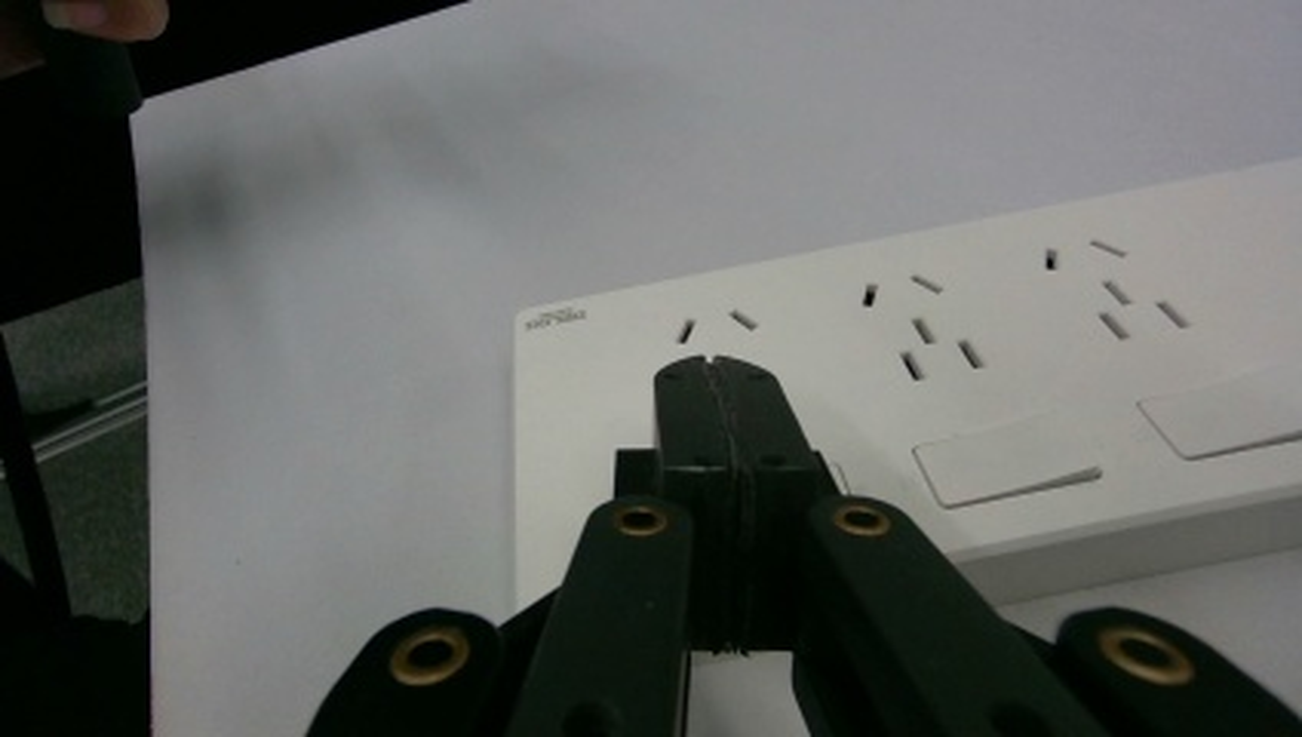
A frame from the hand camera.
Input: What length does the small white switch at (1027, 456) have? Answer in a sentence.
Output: I make the small white switch at (1027, 456) about 0.029 m.
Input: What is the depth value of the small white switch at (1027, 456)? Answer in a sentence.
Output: I'd estimate 0.121 m.
